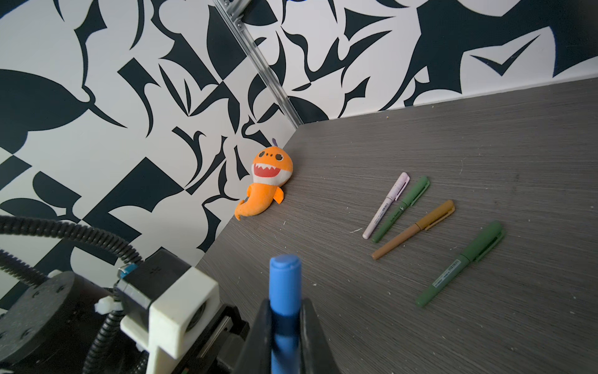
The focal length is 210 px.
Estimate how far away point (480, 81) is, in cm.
42.3
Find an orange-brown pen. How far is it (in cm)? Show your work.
Position in the image: (414, 228)
Opposite edges: (374, 259), (453, 204)
Span in the image = √((453 - 374)² + (259 - 204)²) = 96 px
Real span ≈ 13.6 cm
Depth = focal length × real span / span in the image = 210 × 13.6 / 96 = 29.8 cm
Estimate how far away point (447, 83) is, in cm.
45.9
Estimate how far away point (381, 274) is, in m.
0.311
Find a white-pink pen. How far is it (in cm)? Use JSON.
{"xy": [386, 206], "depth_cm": 36.8}
